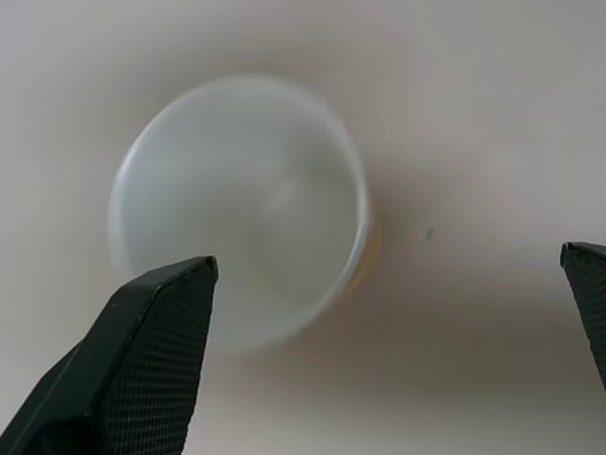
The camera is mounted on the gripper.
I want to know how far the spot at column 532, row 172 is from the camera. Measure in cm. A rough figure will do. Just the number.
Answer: 21
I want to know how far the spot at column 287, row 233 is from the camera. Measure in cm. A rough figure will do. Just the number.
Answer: 22
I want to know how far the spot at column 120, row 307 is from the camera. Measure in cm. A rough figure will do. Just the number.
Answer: 8
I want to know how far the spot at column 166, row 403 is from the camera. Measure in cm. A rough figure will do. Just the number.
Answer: 8
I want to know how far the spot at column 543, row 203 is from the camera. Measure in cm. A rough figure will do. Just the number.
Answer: 20
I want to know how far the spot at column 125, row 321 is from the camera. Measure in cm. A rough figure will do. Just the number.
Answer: 7
